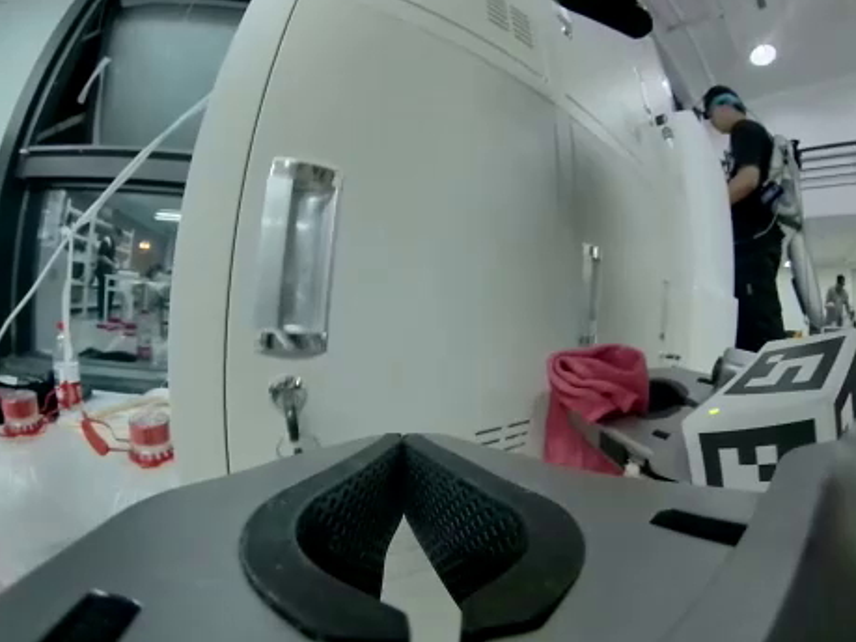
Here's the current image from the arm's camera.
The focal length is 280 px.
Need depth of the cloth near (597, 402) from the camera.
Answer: 16.2 cm
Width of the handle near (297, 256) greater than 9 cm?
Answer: nope
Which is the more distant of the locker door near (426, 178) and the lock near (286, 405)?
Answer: the locker door
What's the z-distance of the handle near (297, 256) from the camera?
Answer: 15.0 cm
